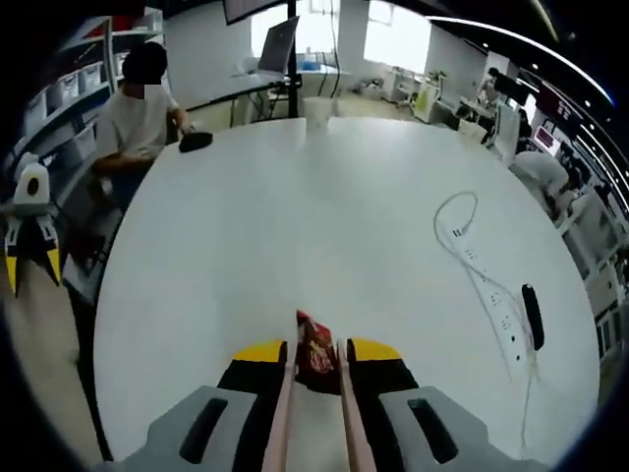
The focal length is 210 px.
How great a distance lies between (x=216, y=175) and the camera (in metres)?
0.350

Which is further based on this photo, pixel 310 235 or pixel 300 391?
pixel 310 235

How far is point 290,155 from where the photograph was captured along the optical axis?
392 mm

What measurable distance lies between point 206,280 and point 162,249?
0.104 m

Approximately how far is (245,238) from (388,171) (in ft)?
0.959

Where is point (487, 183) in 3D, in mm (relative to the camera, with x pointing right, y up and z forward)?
(465, 165, 411)

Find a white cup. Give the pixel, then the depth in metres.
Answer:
(319,110), 0.431 metres

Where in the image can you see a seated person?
(138, 108)

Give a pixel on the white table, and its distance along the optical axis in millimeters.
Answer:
(295,226), 279 millimeters

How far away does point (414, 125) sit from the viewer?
589 millimetres

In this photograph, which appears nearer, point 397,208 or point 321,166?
point 397,208

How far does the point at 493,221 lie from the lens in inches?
12.43

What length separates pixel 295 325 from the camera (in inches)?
7.87

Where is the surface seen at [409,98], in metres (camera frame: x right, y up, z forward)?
(1.782, 2.825, 3.052)

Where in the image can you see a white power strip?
(496, 305)

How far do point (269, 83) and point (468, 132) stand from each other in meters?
0.721

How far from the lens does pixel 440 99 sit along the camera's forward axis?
230.4cm

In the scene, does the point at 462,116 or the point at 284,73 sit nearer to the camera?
the point at 284,73

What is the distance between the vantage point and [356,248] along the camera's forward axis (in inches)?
10.27

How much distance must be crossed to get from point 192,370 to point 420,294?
0.272 metres

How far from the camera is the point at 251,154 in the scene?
395 mm
